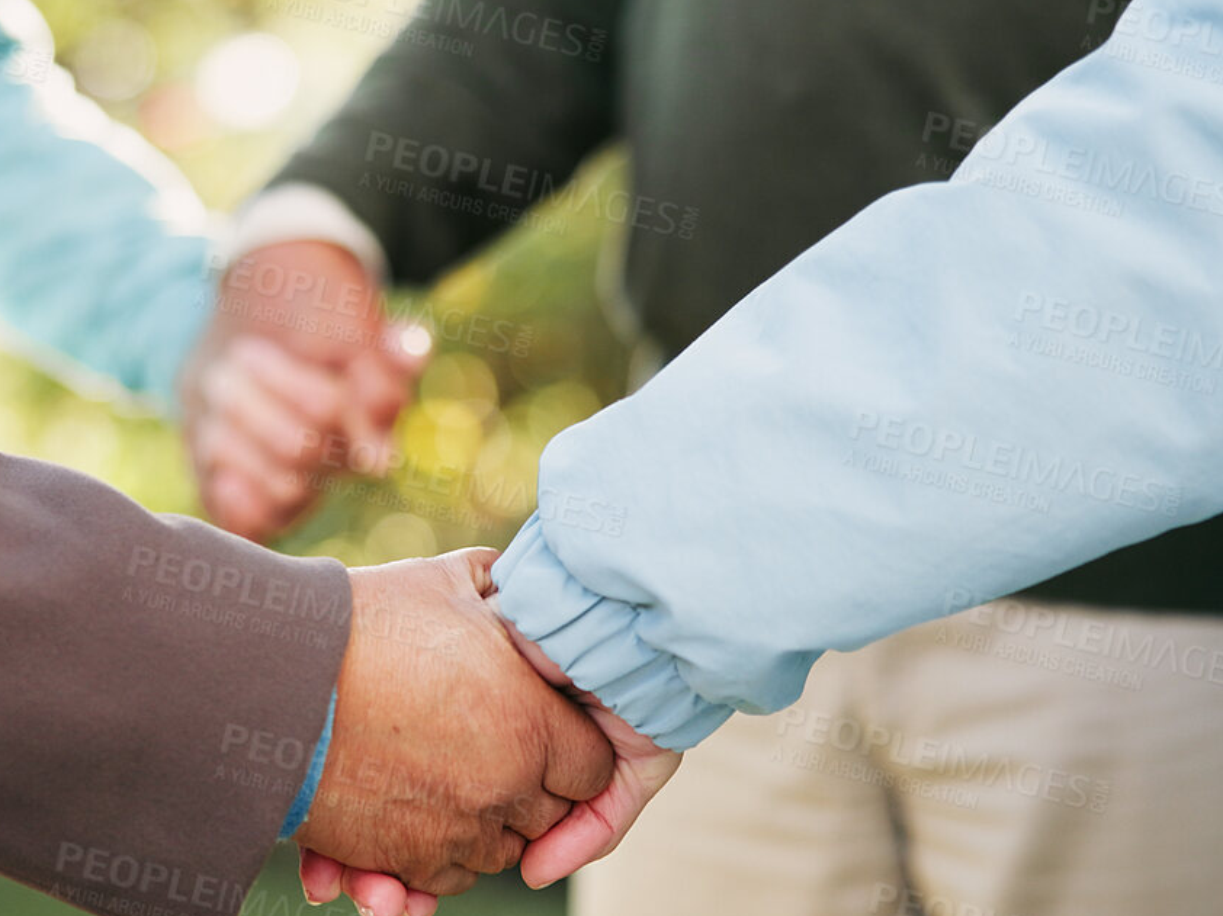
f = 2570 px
how far away is the elastic cuff at x=599, y=645 from the camera in this shot
Answer in m. 0.798
distance camera the point at x=683, y=405
Answer in m. 0.757
The point at x=818, y=562 is how far from the camera, in m? 0.742
From the camera, how far is the point at x=602, y=645, in m? 0.797
Say the depth of the point at x=966, y=407. Answer in m. 0.723
